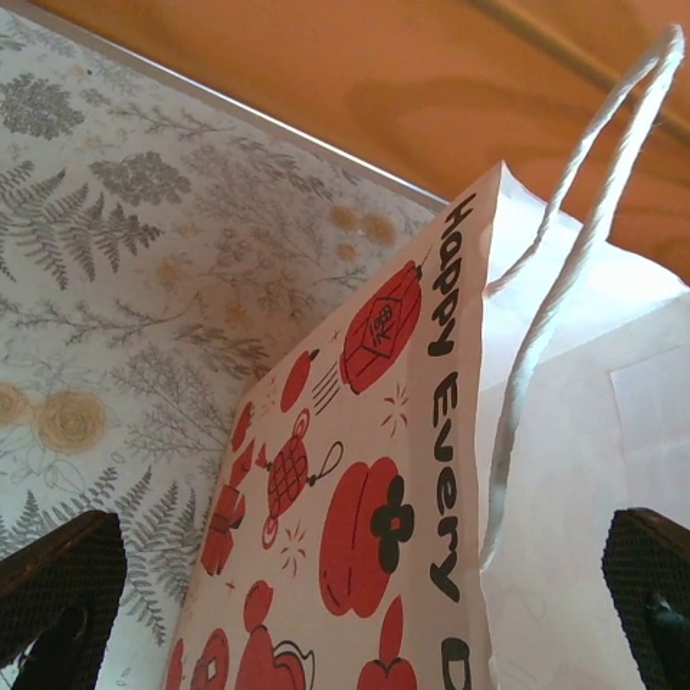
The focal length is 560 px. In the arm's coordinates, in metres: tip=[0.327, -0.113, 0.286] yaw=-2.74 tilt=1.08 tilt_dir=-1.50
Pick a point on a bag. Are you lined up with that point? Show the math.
Bag: at (337, 578)
Going straight down, the gripper lands at: (106, 625)
Gap right in the image: about 0.050 m
Gap up in the image: about 0.008 m
Image right, in the arm's axes = (cos(yaw), sin(yaw)) = (cos(-2.74), sin(-2.74)) = (-0.920, -0.391)
Image up, in the arm's axes = (-sin(yaw), cos(yaw)) = (0.391, -0.920)
Move = gap right * image right + gap up * image up = 0.050 * (-0.920, -0.391) + 0.008 * (0.391, -0.920) = (-0.043, -0.027) m
Goal = tip + move = (0.327, -0.113) + (-0.043, -0.027) = (0.284, -0.140) m
Distance to move = sqrt((-0.043)^2 + (-0.027)^2) = 0.051 m
Lined up (within 0.02 m)? 0.051 >= 0.02, so no
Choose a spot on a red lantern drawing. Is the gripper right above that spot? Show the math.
Red lantern drawing: at (381, 327)
Going straight down, the gripper lands at: (106, 625)
Gap right in the image: about 0.056 m
Gap up in the image: about 0.102 m
Image right, in the arm's axes = (cos(yaw), sin(yaw)) = (cos(-2.74), sin(-2.74)) = (-0.920, -0.391)
Image up, in the arm's axes = (-sin(yaw), cos(yaw)) = (0.391, -0.920)
Move = gap right * image right + gap up * image up = 0.056 * (-0.920, -0.391) + 0.102 * (0.391, -0.920) = (-0.012, -0.116) m
Goal = tip + move = (0.327, -0.113) + (-0.012, -0.116) = (0.315, -0.229) m
Distance to move = sqrt((-0.012)^2 + (-0.116)^2) = 0.117 m
Lined up (within 0.02 m)? 0.117 >= 0.02, so no
